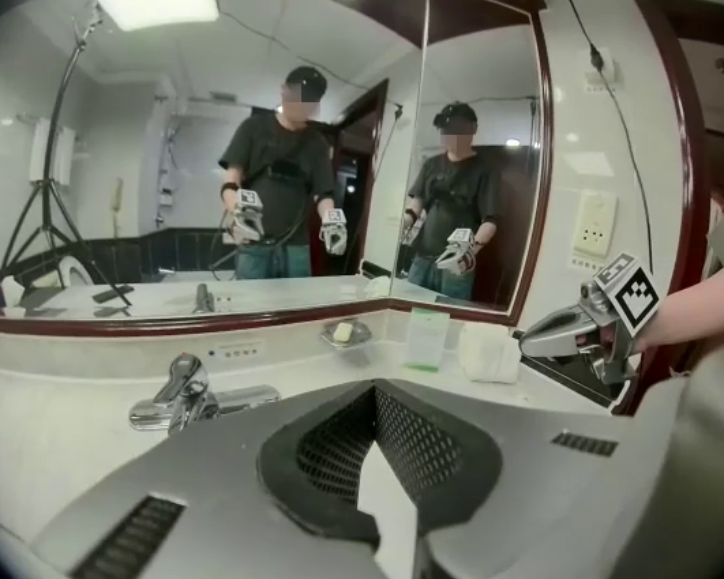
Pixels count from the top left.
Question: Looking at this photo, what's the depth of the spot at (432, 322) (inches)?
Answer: 18.4 in

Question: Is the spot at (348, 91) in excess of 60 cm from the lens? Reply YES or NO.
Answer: YES

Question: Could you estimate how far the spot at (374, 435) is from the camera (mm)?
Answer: 102 mm

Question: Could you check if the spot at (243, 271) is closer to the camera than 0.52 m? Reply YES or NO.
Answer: NO

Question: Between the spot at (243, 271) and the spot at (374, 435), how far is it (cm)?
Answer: 101.8 cm

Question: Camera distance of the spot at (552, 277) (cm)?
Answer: 41.1 cm

